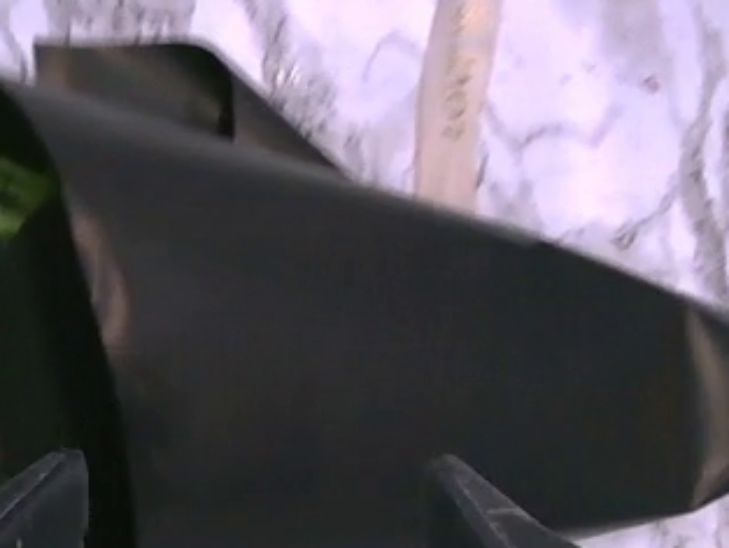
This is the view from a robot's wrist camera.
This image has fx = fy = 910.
1. I'd like to know the distance between the spot at pixel (352, 304) and the spot at pixel (637, 311). Report lengths in cm.
11.1
2. Could you estimate how far the spot at pixel (352, 304) is from the camera in cm?
23.7
3. i need the depth for the spot at pixel (576, 472)
Report lengths in cm.
28.0
4. Estimate how far the spot at pixel (131, 367) lies from the spot at pixel (464, 124) in the physical scene. Report lengths in cm.
19.1
5. how far the spot at pixel (108, 241) from the spot at pixel (147, 507)
Report lengths in cm.
6.0
6. Range to the spot at pixel (637, 311) in cm?
30.2
